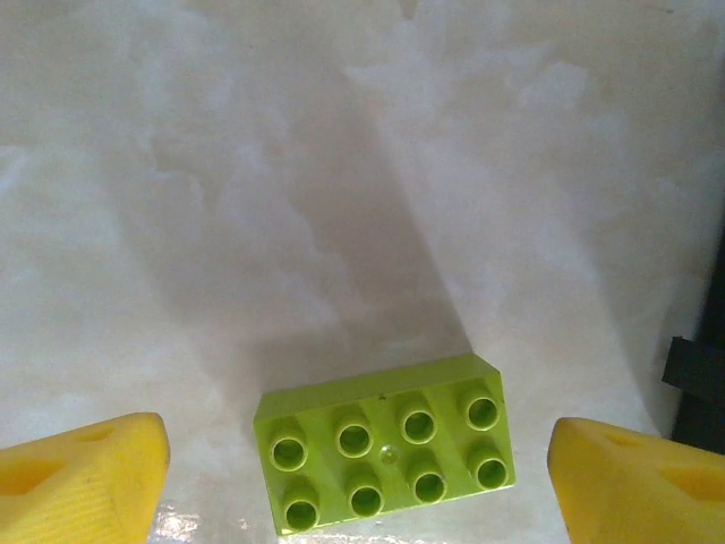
**Does the lime green studded plastic brick at x=409, y=436 measure less than 8 centimeters from side to side?**
yes

**How long is the lime green studded plastic brick at x=409, y=436 please?**
Measured along its longest side, the lime green studded plastic brick at x=409, y=436 is about 6.2 centimeters.

**The lime green studded plastic brick at x=409, y=436 — depth?**
From the lens, the lime green studded plastic brick at x=409, y=436 is about 10.7 centimeters away.

